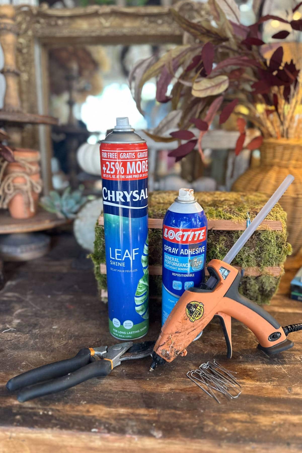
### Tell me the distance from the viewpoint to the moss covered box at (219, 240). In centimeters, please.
58.7

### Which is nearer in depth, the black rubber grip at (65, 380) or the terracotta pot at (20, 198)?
black rubber grip

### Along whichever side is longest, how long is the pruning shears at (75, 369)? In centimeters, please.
18.7

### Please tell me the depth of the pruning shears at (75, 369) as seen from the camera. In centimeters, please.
47.6

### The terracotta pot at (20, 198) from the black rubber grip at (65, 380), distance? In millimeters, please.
478

